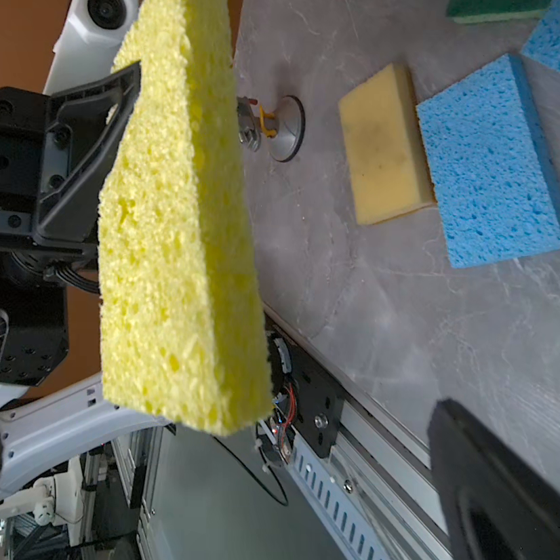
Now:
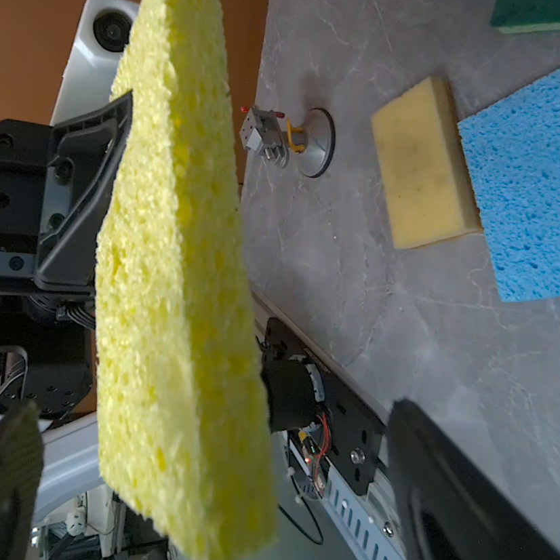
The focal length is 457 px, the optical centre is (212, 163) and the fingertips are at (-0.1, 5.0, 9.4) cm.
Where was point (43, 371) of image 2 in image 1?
[22, 333]
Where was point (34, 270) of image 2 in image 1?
[34, 227]
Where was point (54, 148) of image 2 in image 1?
[52, 115]
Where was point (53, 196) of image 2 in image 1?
[52, 160]
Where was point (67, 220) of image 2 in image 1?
[68, 180]
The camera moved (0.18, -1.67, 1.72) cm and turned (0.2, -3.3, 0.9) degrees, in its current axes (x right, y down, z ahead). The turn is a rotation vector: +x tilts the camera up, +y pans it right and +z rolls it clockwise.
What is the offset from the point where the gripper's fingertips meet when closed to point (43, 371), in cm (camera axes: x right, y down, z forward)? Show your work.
In image 1: (22, 333)
Lens distortion: small
Corrected for the turn = (22, 333) rotated by (-0.2, 3.3, -0.9) degrees = (55, 334)
Parallax in y = 334 − 371 = -37 px
Pixels from centre = 334 − 163 = 171 px
Depth = (focal length × move down − pixels from centre × move ahead) ÷ parallax = (457 × (-1.67) − 171 × 1.72) ÷ (-37) = (-763.19 − 294.12) ÷ (-37) = -1057.31 ÷ (-37) = 28.6 cm
Right of the camera ≈ -10.6 cm
Down from the camera ≈ 12.2 cm
From the fingertips = (right, down, depth) − fingertips = (-10.6, 12.2, 28.6) − (-0.1, 5.0, 9.4) = (-10.5, 7.2, 19.2) cm
Would the fingertips close on that exact spot? no
